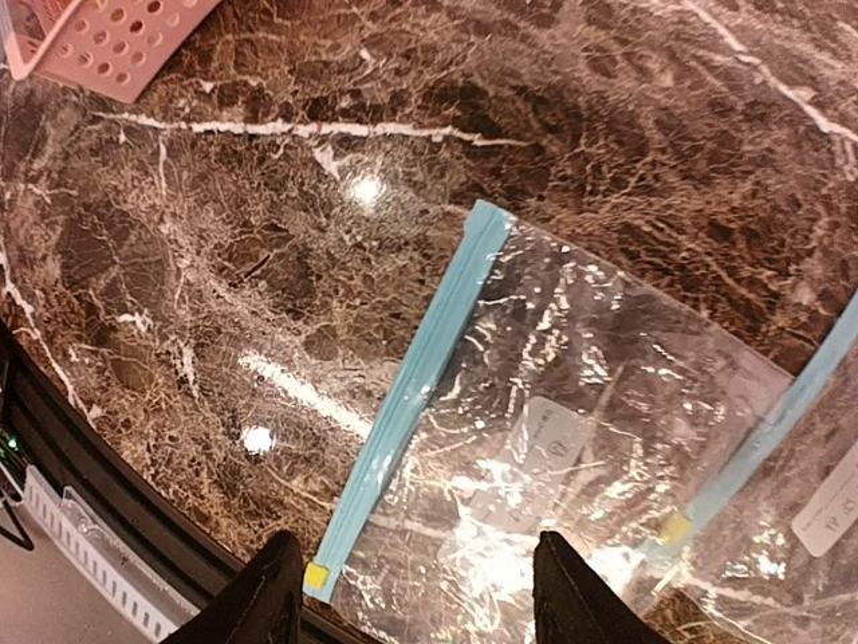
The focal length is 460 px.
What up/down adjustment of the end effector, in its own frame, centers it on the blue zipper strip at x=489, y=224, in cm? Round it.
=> 5 cm up
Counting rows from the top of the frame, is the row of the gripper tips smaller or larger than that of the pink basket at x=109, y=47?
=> larger
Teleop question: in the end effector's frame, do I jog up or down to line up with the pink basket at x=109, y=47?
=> up
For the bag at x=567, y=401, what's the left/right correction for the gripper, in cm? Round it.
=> 6 cm to the right
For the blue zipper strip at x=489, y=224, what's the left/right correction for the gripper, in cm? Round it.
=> 3 cm to the right
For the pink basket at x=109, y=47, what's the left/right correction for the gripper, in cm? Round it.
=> 17 cm to the left
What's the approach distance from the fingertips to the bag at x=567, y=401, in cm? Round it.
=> 8 cm
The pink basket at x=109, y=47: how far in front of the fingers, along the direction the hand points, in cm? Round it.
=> 16 cm
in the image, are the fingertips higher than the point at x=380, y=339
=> no
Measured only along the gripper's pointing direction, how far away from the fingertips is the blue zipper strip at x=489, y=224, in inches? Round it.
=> 5 in
